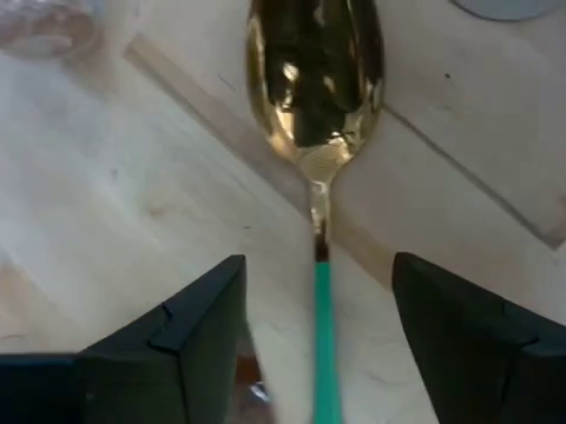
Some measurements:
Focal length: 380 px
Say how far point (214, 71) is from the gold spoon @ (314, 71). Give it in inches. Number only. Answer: 1.6
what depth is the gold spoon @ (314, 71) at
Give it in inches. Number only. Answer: 4.4
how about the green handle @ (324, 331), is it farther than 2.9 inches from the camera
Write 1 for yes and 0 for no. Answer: 1
